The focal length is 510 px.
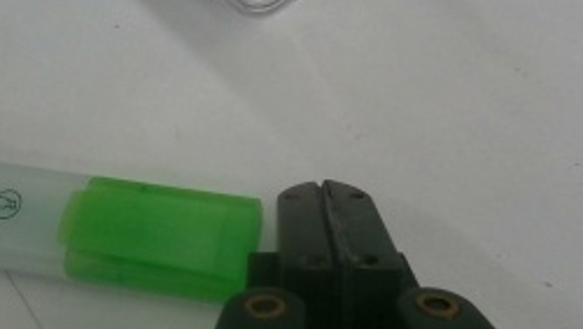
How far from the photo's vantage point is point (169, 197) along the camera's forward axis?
0.353ft

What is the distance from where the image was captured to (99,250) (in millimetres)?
104

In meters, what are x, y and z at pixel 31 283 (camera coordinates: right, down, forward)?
(-0.061, 0.028, 0.116)

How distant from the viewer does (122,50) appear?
0.143 m

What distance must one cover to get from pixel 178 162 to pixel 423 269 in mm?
64

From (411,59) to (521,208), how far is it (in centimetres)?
4.7

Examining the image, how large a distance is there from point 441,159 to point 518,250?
2.7 cm

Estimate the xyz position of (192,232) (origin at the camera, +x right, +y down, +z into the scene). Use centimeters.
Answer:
(-2.1, 1.4, 10.4)

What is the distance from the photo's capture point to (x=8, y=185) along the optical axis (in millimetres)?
111

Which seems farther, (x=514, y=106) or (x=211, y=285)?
(x=514, y=106)

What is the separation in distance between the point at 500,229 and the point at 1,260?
11.3 cm

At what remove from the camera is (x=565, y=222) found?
11.7cm

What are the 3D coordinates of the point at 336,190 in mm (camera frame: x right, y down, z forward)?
(9, 5, 97)

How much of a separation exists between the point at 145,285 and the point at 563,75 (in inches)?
4.52

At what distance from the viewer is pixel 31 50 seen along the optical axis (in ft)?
0.477

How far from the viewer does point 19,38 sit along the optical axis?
0.483 feet

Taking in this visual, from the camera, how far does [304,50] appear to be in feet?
0.460

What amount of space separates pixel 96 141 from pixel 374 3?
0.278 feet

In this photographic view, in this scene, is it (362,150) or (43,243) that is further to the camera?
(362,150)

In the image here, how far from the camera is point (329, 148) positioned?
0.127 metres

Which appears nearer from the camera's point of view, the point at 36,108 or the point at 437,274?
the point at 437,274
